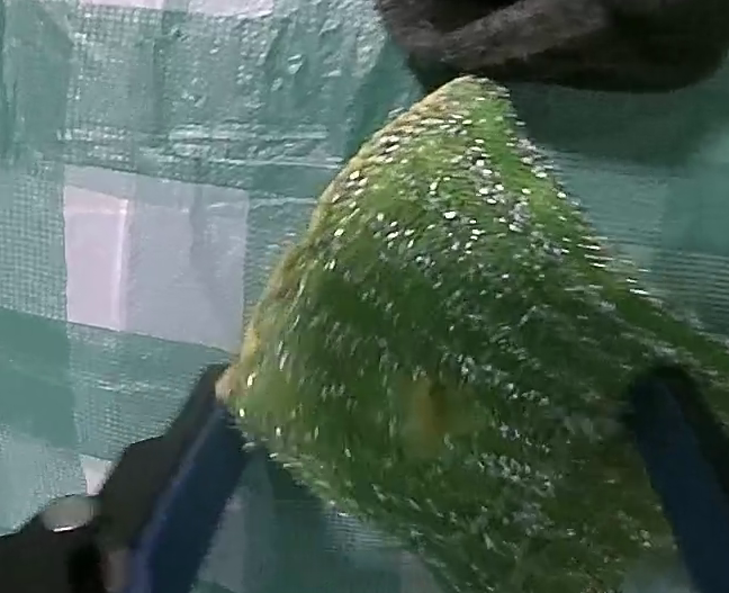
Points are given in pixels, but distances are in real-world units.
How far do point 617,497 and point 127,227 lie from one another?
0.289 feet

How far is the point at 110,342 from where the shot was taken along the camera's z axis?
0.358 ft

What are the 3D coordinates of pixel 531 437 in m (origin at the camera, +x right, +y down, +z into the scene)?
(0.025, 0.022, 0.101)

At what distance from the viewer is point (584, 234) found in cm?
9.2

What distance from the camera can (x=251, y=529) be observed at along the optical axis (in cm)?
12.1

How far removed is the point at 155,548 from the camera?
73mm

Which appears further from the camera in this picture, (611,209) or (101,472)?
(101,472)

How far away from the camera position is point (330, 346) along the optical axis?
0.09m

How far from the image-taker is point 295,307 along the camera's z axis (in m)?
0.09

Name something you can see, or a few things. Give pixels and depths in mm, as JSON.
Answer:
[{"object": "green-and-white checked tablecloth", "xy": [19, 66], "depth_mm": 94}, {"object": "glittery green scrubber", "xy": [447, 382], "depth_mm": 97}]

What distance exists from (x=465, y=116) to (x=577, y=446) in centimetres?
5.3

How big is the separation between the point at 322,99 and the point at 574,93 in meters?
0.04

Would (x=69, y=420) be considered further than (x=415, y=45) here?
Yes

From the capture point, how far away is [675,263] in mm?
99

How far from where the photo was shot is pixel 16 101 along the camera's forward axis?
9.6 centimetres

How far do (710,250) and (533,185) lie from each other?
33 mm

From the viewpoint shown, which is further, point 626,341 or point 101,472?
point 101,472

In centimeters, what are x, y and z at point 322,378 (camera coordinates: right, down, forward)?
(-0.6, 1.1, 9.5)
